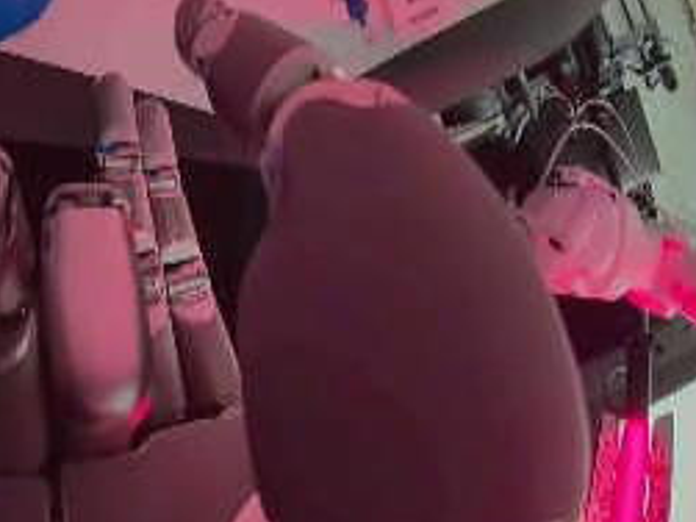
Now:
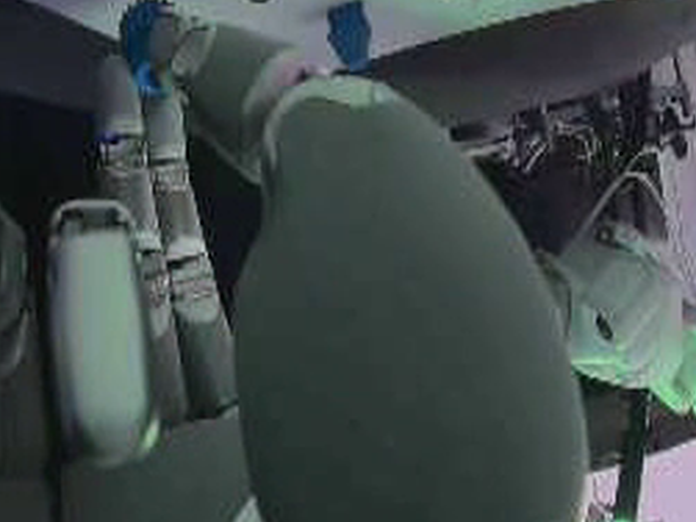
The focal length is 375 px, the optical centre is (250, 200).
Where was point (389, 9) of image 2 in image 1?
[345, 54]
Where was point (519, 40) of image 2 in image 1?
[448, 44]
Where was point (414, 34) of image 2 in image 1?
[367, 63]
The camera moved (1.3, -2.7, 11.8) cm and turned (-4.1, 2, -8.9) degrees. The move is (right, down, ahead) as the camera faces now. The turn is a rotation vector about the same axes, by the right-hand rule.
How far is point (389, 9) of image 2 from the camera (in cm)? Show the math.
Same point in image 1: (345, 54)
Lens distortion: too large to triangulate
Depth ≈ 18.1 cm
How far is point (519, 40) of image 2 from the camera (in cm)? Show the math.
Same point in image 1: (448, 44)
Lens distortion: too large to triangulate
Depth ≈ 23.2 cm
